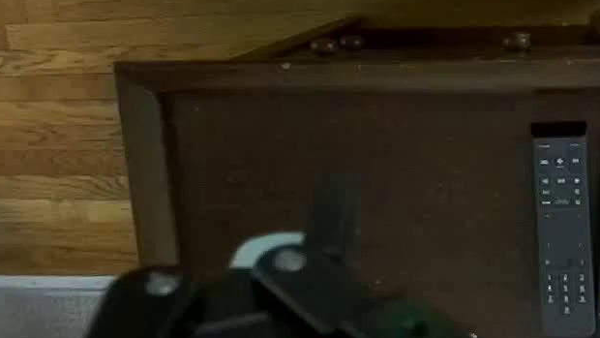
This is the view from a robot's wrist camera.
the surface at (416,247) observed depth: 63.8 cm
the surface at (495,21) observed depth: 115.6 cm
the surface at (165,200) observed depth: 68.1 cm
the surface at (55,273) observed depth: 165.3 cm
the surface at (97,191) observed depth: 154.6 cm
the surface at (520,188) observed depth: 59.0 cm
